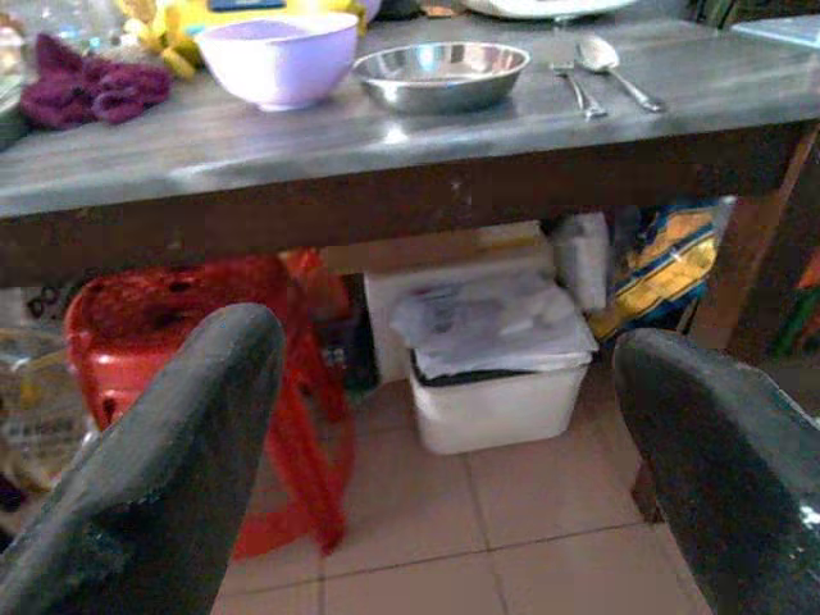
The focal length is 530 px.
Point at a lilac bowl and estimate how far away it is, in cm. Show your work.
Position in the image: (283, 63)
Endpoints: (212, 71), (354, 54)
Apparent size = √((354 − 212)² + (71 − 54)²) = 143 px
Physical size ≈ 12.6 cm
Depth = focal length × physical size / apparent size = 530 × 12.6 / 143 = 46.7 cm
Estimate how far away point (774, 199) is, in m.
0.517
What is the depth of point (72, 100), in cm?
49.8
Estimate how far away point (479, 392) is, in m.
0.930
